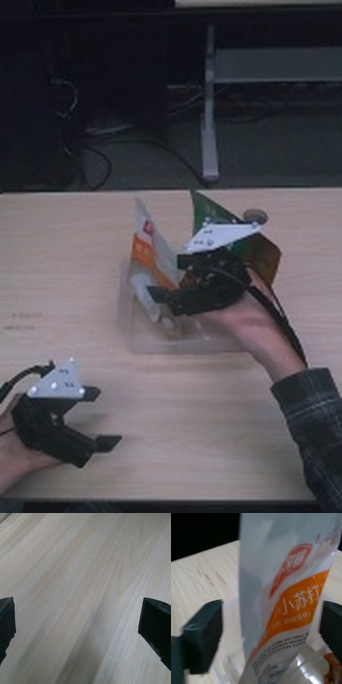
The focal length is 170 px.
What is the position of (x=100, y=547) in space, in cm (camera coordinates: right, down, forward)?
(1.6, -5.5, 18.3)

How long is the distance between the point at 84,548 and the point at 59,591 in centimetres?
5.9

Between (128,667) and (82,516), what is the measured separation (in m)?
0.169

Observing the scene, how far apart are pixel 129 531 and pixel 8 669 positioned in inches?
7.53

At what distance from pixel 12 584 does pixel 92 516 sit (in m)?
0.130

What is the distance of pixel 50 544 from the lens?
0.556 feet

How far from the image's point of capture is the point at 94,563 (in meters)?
0.171

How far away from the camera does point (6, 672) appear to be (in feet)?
0.362

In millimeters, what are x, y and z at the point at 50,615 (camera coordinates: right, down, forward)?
(-29, 14, 137)

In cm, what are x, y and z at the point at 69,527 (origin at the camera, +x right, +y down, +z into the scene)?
(-1.9, -8.1, 18.6)

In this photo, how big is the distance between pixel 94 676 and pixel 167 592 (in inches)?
4.36

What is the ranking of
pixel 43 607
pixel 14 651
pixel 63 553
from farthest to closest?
pixel 63 553
pixel 43 607
pixel 14 651

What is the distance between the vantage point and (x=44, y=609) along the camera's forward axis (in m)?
0.138

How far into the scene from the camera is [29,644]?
12.2cm

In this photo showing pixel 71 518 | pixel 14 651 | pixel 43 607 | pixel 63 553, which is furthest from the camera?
pixel 71 518

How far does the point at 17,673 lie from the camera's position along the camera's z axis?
0.112m

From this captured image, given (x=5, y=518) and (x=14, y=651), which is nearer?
(x=14, y=651)

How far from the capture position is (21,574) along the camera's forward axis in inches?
5.75

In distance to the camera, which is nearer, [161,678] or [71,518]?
[161,678]

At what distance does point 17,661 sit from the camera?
11.5 centimetres

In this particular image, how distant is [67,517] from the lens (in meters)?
0.192

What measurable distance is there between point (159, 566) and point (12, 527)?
0.163 meters

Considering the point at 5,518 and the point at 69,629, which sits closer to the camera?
the point at 69,629
